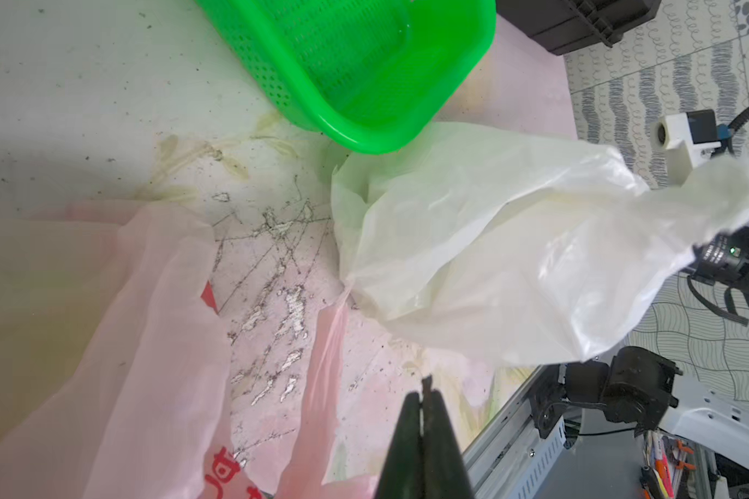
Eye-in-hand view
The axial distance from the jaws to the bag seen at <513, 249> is fourteen centimetres.
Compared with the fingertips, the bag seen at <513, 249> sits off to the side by six centimetres right.
